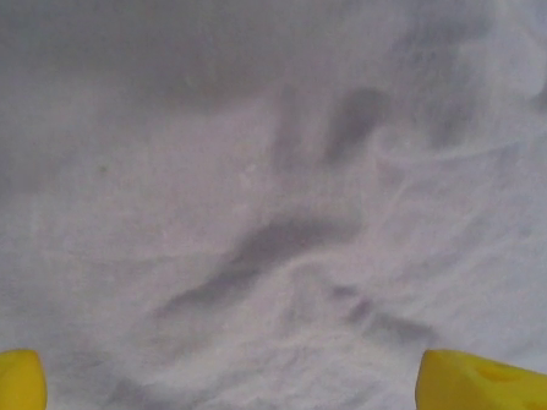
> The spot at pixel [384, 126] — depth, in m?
0.156 metres
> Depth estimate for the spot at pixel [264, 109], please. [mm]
139 millimetres
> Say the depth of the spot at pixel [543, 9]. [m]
0.166 metres
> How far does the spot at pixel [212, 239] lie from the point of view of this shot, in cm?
14.5 centimetres
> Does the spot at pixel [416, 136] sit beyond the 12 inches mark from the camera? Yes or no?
no
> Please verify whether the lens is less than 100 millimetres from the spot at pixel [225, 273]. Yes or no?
no
